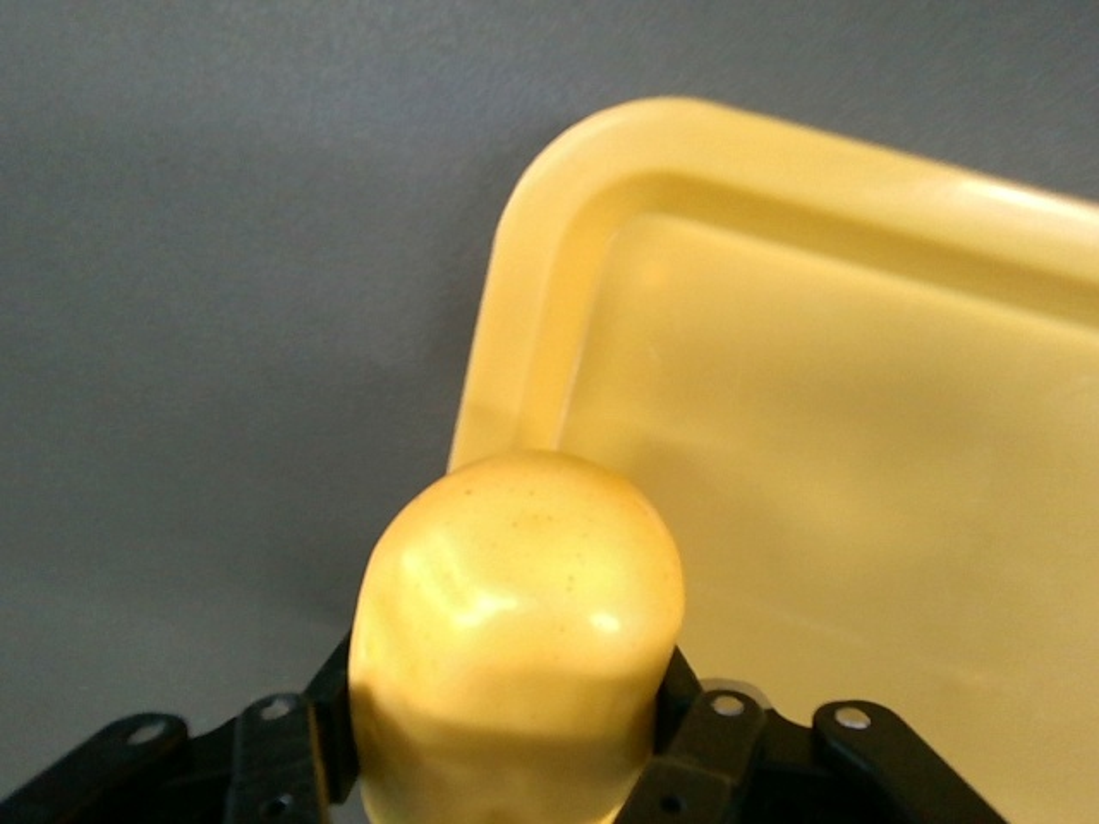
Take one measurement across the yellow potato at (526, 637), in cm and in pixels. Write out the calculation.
Actual size ≈ 6.1 cm
Endpoints: (352, 637), (675, 637)
Apparent size = 675 - 352 = 323 px
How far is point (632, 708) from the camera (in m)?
0.12
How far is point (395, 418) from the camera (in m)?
0.20
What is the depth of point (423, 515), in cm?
12.2
